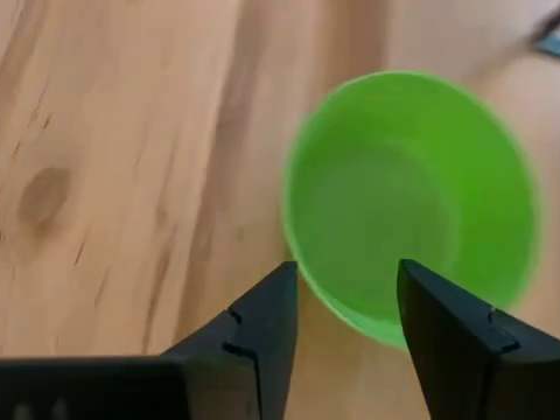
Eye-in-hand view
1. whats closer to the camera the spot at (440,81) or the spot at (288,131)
The spot at (440,81)
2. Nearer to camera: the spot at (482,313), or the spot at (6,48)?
The spot at (482,313)
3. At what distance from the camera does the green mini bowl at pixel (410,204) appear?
20.0 cm
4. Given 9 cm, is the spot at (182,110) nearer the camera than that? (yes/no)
No
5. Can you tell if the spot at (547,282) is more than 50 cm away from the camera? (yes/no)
No
